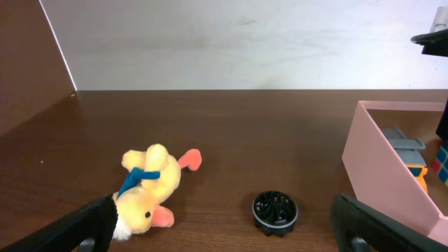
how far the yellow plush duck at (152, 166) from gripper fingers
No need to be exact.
20 centimetres
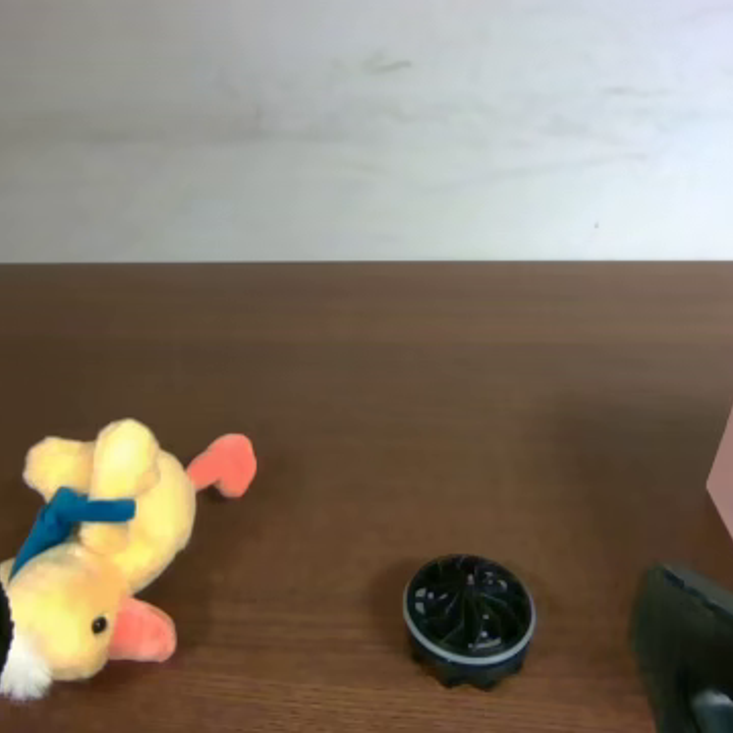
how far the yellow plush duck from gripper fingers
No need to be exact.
19 centimetres
